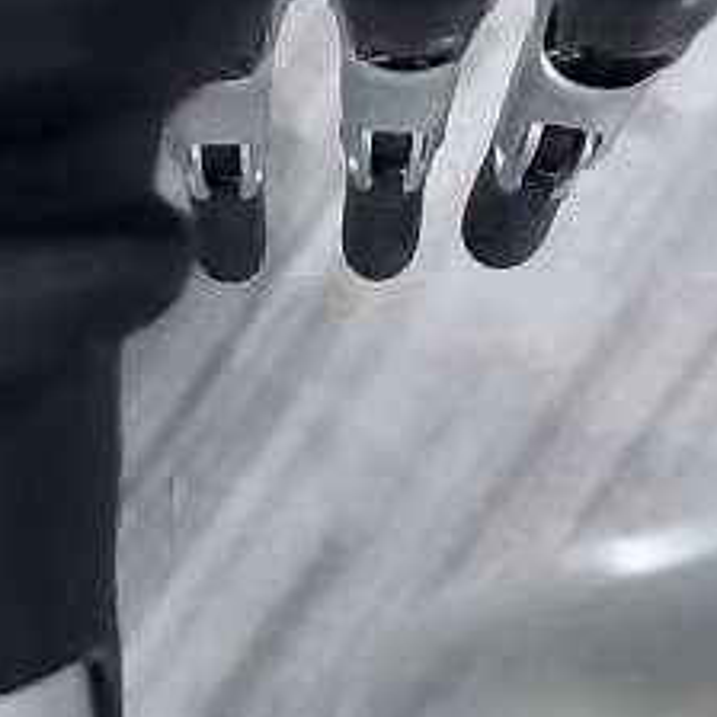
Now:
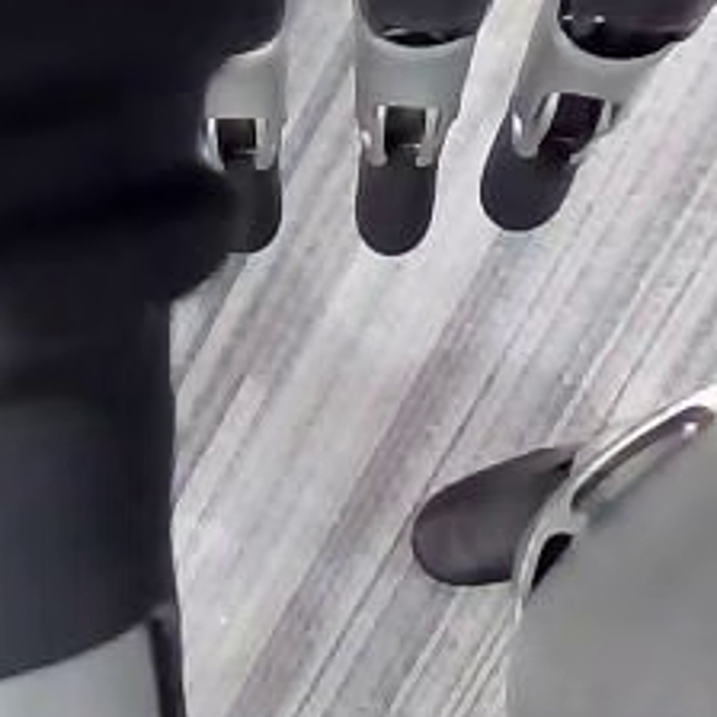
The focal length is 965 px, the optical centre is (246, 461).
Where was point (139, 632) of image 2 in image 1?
on the gripper
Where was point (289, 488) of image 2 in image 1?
out of view
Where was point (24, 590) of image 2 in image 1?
on the gripper
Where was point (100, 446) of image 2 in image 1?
on the gripper
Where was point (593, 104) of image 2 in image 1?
on the gripper
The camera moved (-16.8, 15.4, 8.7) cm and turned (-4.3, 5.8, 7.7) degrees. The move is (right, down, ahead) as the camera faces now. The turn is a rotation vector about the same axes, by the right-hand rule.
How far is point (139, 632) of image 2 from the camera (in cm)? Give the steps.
In image 1: it moves with the camera, so can't triangulate
Estimated depth ≈ 7.0 cm
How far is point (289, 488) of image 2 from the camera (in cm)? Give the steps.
In image 1: out of view, so can't triangulate
Estimated depth ≈ 61.9 cm
